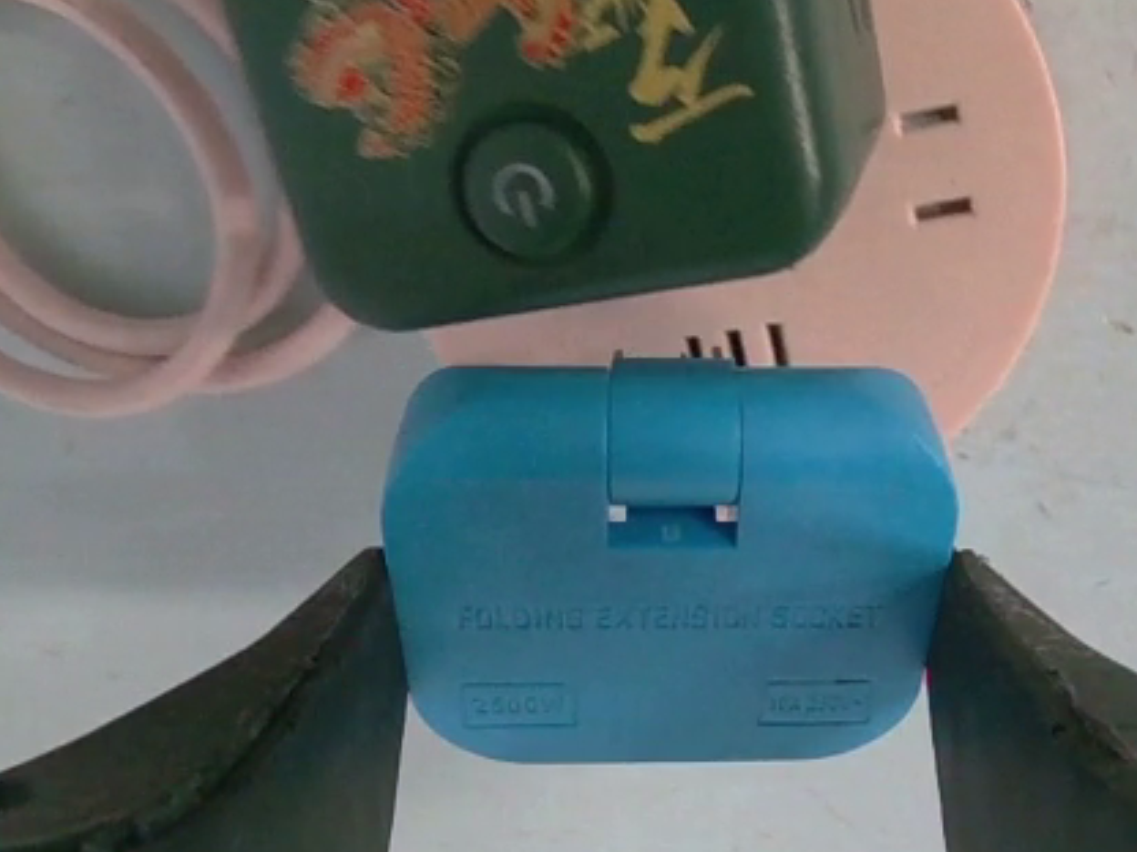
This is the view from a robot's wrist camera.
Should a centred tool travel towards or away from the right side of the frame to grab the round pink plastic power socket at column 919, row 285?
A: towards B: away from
A
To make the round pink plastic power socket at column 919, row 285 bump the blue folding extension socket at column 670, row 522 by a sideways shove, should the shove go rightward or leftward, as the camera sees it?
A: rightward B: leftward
B
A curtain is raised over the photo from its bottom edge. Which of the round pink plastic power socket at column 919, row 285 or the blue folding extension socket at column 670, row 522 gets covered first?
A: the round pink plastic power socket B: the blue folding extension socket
B
